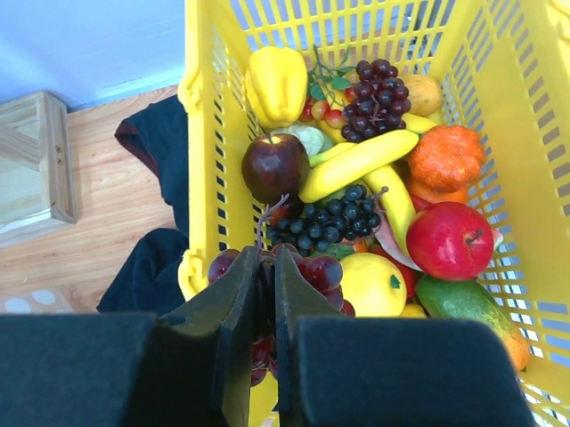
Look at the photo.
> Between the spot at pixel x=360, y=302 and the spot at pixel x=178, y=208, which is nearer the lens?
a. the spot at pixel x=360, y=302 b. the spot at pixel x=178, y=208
a
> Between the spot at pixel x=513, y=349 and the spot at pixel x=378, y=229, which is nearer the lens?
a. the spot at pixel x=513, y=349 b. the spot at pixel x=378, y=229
a
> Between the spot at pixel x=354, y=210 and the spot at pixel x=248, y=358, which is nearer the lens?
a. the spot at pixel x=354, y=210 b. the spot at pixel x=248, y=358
b
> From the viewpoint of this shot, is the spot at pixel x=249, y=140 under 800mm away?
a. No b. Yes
b
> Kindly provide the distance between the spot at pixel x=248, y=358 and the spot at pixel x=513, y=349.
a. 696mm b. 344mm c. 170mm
b
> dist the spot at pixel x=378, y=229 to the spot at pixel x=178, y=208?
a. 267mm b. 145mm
a
